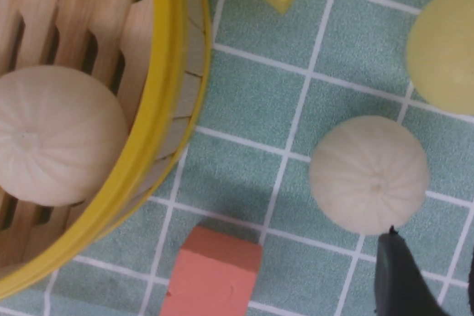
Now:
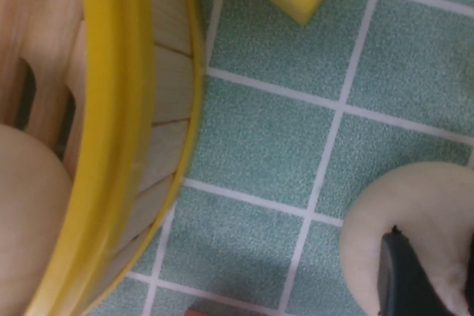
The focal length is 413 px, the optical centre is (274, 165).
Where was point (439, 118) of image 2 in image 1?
[378, 82]
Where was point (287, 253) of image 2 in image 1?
[270, 183]
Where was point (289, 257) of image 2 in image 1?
[271, 185]
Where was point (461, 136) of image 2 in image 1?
[394, 96]
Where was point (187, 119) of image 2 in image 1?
[201, 77]
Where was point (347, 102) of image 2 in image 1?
[314, 70]
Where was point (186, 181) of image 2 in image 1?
[196, 127]
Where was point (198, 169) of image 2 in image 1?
[205, 118]
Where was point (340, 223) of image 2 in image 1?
[309, 160]
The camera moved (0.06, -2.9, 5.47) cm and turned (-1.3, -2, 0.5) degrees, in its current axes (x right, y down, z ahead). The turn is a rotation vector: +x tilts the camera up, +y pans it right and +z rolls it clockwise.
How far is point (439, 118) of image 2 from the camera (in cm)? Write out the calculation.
In image 1: (378, 82)
Lens distortion: small
With the camera's turn undone = (378, 82) rotated by (1.3, 2, -0.5) degrees = (393, 70)
Disparity in y = 70 - 118 = -48 px
Pixels from centre = 70 - 165 = -95 px
Depth = (focal length * move down - pixels from centre * move ahead) / disparity = (413 * (-2.9) - (-95) * 5.47) / (-48) = (-1197.7 - (-519.65)) / (-48) = -678.05 / (-48) = 14.1 cm
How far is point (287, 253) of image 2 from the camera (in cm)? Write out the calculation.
In image 1: (270, 183)
Lens distortion: small
With the camera's turn undone = (270, 183) rotated by (1.3, 2, -0.5) degrees = (285, 174)
Disparity in y = 174 - 253 = -79 px
Pixels from centre = 174 - 165 = 9 px
Depth = (focal length * move down - pixels from centre * move ahead) / disparity = (413 * (-2.9) - 9 * 5.47) / (-79) = (-1197.7 - 49.23) / (-79) = -1246.93 / (-79) = 15.8 cm
